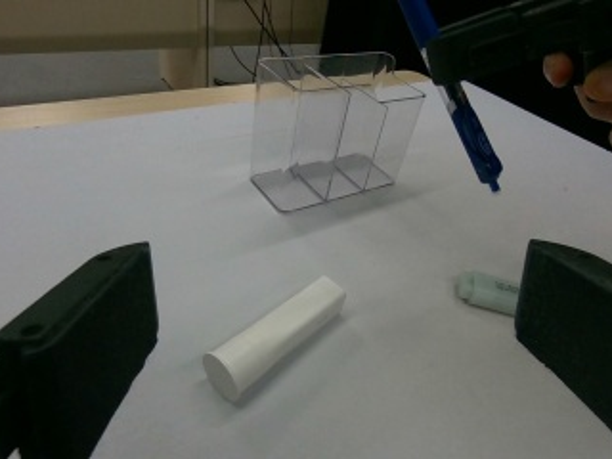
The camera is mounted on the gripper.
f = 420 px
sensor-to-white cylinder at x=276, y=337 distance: 21.5 cm.
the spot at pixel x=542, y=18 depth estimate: 17.5 cm.
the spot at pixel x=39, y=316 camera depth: 6.3 cm.
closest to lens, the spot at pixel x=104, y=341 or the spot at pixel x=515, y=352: The spot at pixel x=104, y=341.
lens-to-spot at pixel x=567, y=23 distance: 17.1 cm.
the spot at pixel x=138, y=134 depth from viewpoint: 39.1 cm.
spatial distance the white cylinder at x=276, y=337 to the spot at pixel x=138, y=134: 27.0 cm.
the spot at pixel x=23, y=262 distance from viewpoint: 25.3 cm.
